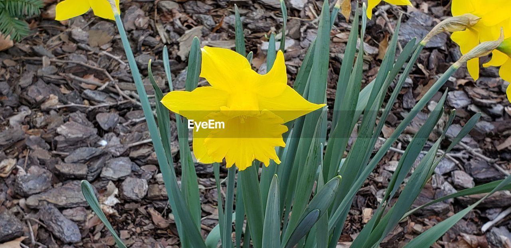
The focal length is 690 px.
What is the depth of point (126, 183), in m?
0.702
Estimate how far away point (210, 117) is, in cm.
38.4
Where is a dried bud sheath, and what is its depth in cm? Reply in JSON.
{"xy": [452, 25], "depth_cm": 41.0}
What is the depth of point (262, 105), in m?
0.389
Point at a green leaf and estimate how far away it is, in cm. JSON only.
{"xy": [183, 138], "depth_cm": 47.8}
